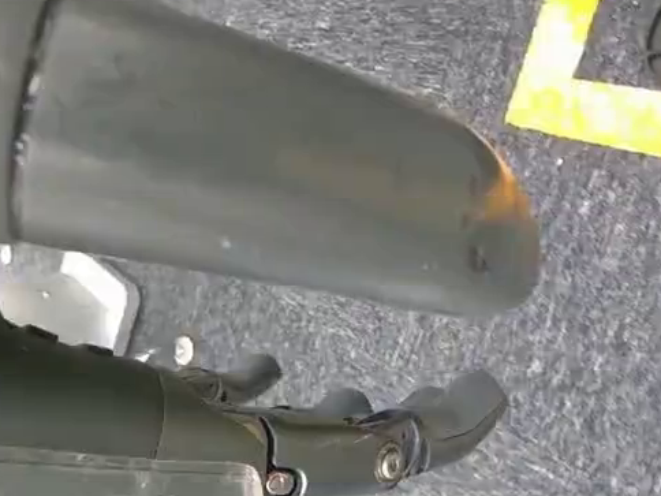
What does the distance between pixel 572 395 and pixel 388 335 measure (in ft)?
0.758

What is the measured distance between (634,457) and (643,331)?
11.7cm

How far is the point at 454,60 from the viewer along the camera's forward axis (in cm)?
69.8

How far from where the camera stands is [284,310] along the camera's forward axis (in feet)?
2.802

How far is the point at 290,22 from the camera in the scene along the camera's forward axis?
87.8 centimetres

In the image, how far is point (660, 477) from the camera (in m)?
0.523

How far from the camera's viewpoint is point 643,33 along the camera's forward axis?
560mm

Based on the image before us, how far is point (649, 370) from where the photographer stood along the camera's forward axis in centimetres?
53.6

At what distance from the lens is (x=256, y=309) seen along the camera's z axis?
2.920ft

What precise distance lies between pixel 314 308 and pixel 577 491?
0.391 meters

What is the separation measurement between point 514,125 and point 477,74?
0.265 feet

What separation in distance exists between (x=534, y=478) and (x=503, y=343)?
140mm

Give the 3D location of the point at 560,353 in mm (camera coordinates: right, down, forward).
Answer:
(233, 106, 591)

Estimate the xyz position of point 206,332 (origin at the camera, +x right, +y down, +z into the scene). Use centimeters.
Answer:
(-20.0, 13.7, 96.5)

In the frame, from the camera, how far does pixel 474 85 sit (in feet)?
2.228

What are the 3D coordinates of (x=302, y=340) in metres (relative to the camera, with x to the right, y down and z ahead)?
(-0.039, 0.129, 0.827)

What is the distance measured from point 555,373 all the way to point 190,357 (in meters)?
0.612

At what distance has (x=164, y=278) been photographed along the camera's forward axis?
1049mm
